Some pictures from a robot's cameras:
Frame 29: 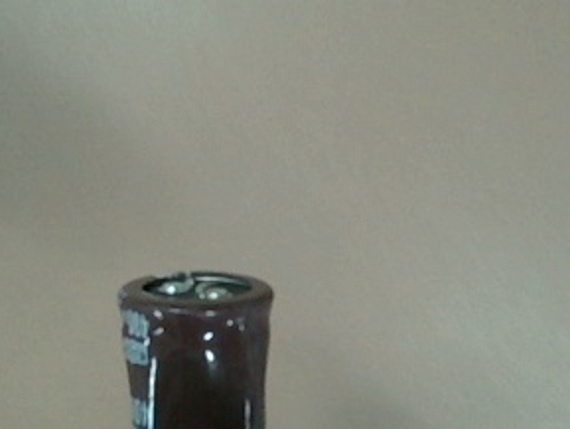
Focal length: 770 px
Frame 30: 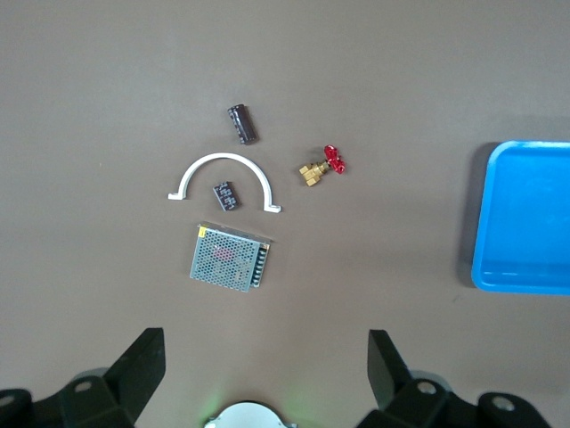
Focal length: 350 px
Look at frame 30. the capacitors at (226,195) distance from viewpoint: 602 millimeters
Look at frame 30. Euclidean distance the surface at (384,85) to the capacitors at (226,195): 328 millimeters
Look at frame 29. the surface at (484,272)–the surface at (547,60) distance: 93 millimeters
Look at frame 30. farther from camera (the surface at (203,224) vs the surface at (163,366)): the surface at (203,224)
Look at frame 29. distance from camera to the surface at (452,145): 330 millimeters
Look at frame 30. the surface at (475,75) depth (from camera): 569 millimeters
